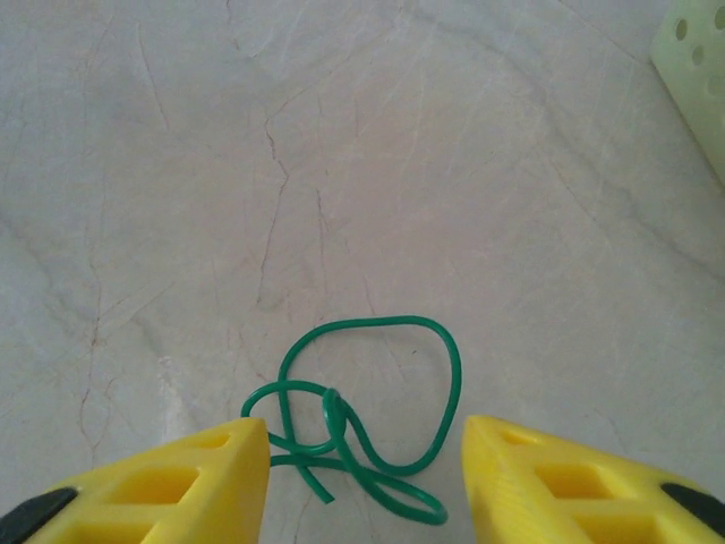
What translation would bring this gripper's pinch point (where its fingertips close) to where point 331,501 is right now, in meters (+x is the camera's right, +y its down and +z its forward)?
(-0.010, 0.036, 0.045)

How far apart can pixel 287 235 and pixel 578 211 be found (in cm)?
11.5

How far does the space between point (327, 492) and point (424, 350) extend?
0.183 ft

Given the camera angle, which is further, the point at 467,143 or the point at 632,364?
the point at 467,143

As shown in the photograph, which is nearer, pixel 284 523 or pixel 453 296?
pixel 284 523

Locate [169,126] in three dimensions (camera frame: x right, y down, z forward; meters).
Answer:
(-0.092, -0.072, 0.218)

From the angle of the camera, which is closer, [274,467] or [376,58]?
[274,467]

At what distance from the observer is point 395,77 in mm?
212

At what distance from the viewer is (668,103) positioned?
18.5 centimetres

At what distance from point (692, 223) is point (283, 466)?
170mm

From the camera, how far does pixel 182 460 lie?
0.073 meters

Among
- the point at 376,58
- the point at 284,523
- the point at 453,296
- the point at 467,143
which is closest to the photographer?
the point at 284,523

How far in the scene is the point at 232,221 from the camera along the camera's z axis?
18.9 cm

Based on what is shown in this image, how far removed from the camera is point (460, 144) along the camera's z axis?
0.191 m

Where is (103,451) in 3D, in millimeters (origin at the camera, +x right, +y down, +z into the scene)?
(-89, 63, 156)

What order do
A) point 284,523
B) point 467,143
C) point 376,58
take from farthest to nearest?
point 376,58, point 467,143, point 284,523

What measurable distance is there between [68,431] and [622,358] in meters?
0.196

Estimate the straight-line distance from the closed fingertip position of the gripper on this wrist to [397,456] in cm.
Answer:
5.7

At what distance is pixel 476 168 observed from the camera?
0.185 m

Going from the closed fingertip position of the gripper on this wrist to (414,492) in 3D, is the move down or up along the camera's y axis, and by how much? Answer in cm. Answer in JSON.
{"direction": "down", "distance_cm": 3.2}

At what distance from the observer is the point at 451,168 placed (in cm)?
18.6

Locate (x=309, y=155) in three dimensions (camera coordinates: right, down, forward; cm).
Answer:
(-2.1, -5.3, 19.9)

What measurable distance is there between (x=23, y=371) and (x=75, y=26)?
0.209 meters

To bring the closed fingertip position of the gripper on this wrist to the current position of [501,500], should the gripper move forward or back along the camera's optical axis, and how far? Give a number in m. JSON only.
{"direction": "back", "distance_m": 0.022}

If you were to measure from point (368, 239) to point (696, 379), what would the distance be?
0.120 metres

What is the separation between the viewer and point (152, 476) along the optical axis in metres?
0.072

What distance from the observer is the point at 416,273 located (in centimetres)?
16.9
